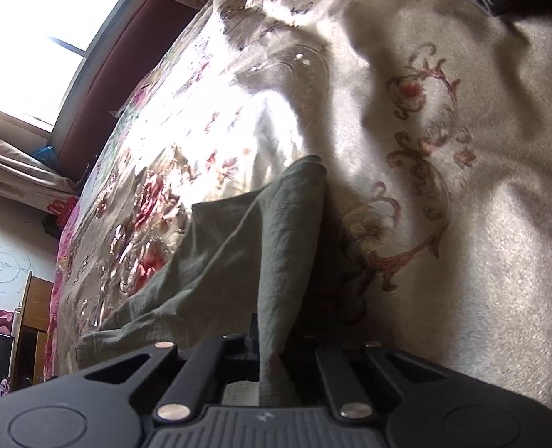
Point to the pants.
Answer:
[268,234]

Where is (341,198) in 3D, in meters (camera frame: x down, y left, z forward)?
(-0.014, -0.035, 0.164)

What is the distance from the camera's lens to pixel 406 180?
142 millimetres

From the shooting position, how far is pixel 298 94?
0.24m

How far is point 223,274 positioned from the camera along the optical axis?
0.560 ft

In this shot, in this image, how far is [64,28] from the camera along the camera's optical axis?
158.0 centimetres

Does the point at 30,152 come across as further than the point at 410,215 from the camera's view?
Yes

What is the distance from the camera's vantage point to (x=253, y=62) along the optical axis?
36.3 cm

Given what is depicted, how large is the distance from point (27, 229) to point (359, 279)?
292.9 cm

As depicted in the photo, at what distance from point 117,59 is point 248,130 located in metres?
2.09

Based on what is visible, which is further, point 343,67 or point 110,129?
point 110,129

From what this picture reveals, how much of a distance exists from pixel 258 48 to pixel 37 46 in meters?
2.48

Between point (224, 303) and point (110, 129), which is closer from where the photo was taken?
point (224, 303)

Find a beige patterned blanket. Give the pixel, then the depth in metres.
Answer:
(476, 176), 0.117 metres

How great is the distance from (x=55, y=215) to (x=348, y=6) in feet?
9.18

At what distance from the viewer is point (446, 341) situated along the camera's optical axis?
0.325ft

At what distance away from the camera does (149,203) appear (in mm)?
424

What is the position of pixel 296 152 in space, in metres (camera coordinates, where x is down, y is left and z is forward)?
(-0.049, -0.014, 0.209)

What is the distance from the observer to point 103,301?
428 millimetres
